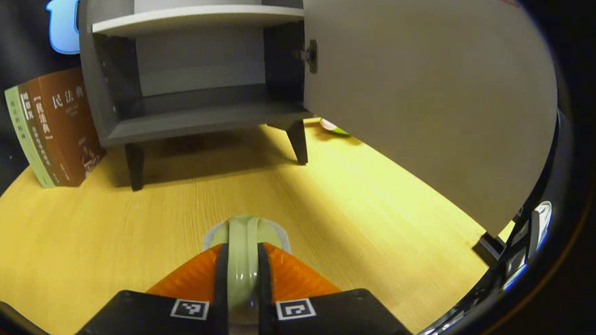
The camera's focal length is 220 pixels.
The counter at pixel x=352, y=202: less than 700 mm from camera? (yes/no)

yes

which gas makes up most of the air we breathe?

nitrogen

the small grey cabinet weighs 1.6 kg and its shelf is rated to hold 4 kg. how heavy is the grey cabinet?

the grey cabinet weighs 1.6 kg.

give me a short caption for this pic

gripper facing a small open cabinet

What is the depth value of point x=315, y=123? Roughly is fine.

650 mm

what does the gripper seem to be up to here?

it looks like it's holding a pale, rounded object in front of an open cabinet, maybe to put it inside.

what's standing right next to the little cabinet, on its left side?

a couple of thick books

